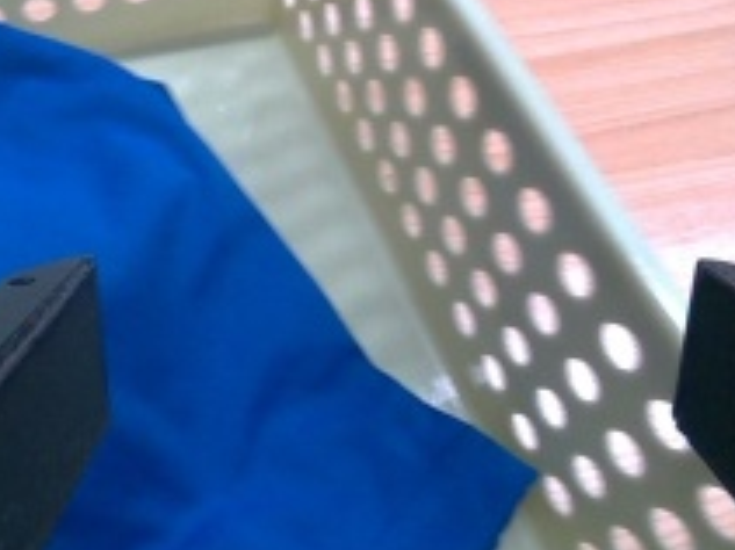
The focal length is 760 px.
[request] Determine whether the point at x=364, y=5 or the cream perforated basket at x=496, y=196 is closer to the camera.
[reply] cream perforated basket at x=496, y=196
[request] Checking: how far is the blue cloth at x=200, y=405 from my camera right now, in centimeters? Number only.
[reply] 17
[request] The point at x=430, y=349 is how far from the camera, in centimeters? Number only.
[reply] 20
